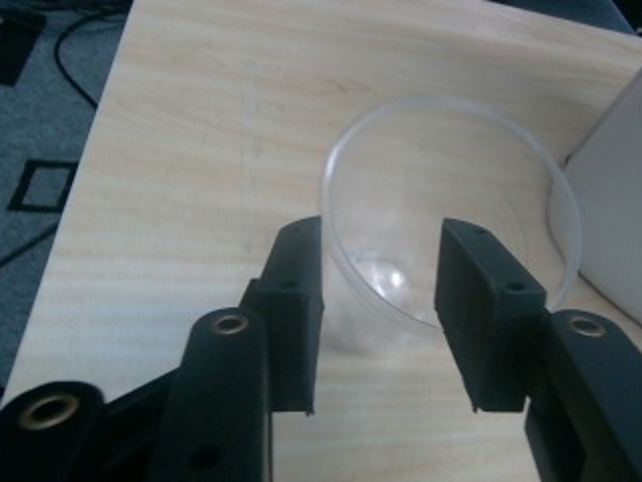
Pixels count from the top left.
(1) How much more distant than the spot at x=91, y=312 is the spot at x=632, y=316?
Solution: Something like 52 mm.
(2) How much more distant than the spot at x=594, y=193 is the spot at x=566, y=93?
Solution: Something like 144 mm.
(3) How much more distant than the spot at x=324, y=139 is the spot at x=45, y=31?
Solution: Something like 1007 mm.
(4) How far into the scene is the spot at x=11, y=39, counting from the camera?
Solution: Approximately 1218 mm.
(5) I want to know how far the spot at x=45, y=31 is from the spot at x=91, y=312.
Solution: Estimated: 1442 mm.
